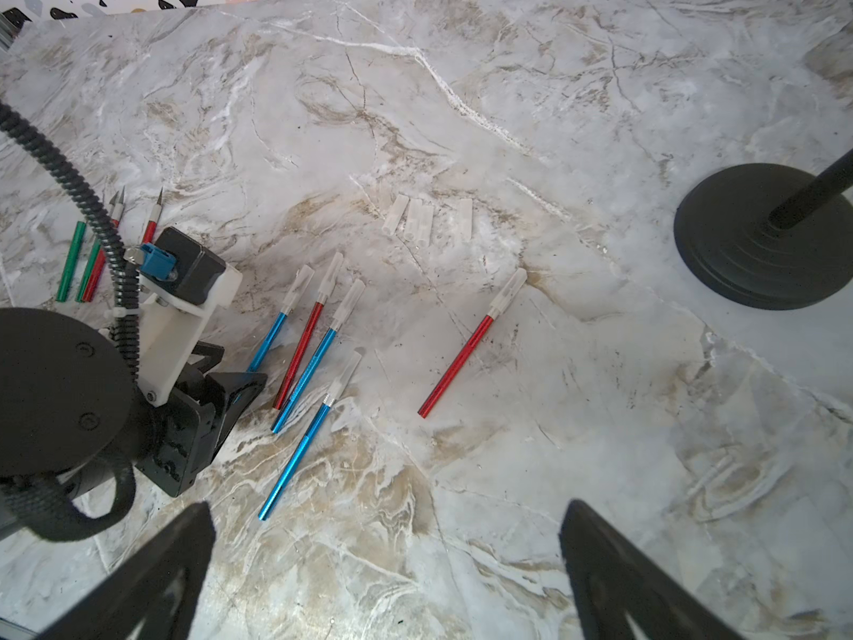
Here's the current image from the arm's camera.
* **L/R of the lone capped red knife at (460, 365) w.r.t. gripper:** right
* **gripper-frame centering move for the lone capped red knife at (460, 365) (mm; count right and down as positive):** [57, 73]
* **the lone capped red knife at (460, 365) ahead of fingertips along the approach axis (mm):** 181
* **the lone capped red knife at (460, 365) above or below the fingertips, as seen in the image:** above
